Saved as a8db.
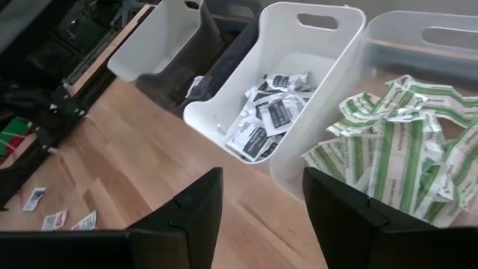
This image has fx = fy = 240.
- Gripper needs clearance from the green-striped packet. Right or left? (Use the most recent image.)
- left
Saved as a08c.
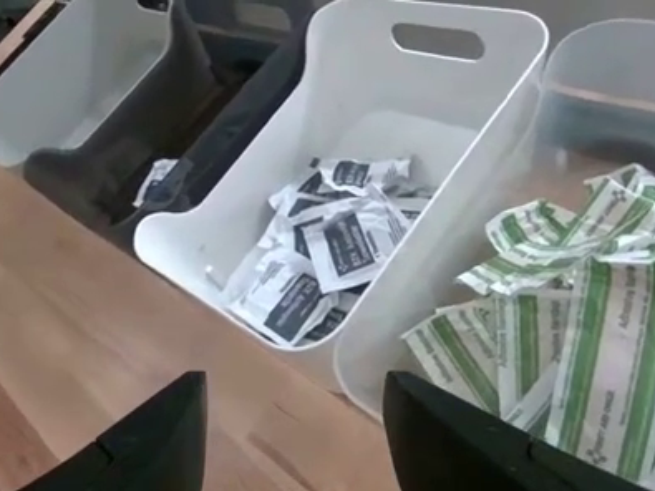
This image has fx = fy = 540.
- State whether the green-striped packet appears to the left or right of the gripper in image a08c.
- right
